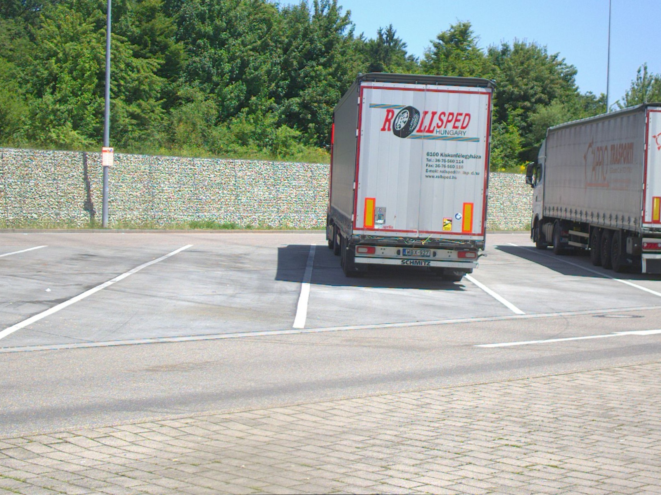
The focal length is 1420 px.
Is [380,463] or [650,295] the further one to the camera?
[650,295]

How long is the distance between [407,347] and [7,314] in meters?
6.03

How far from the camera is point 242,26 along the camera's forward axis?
189ft

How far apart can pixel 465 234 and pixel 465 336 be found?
9.02 meters

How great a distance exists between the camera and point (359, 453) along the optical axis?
324 inches

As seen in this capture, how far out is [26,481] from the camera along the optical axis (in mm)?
7171

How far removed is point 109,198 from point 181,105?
8.55m

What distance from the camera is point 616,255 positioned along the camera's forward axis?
3642 centimetres

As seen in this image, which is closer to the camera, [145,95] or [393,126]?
[393,126]

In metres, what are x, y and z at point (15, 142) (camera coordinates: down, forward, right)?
(-3.54, 48.24, -10.75)

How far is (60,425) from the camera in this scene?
31.9 ft

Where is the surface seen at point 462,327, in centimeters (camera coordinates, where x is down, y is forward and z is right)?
(110, 1966, 183)

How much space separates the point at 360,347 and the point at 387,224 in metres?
10.5

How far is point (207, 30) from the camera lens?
57.0 meters

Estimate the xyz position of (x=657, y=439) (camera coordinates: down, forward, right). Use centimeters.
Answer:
(123, 908, 210)

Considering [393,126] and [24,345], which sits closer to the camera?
[24,345]

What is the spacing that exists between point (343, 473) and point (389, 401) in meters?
2.52

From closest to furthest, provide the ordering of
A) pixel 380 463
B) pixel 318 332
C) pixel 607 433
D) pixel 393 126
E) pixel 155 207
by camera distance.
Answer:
pixel 380 463
pixel 607 433
pixel 318 332
pixel 393 126
pixel 155 207

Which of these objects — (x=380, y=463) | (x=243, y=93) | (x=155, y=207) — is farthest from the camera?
(x=243, y=93)

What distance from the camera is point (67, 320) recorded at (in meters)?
18.8

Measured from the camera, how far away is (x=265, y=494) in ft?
23.0

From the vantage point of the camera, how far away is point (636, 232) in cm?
3427

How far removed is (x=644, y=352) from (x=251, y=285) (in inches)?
438
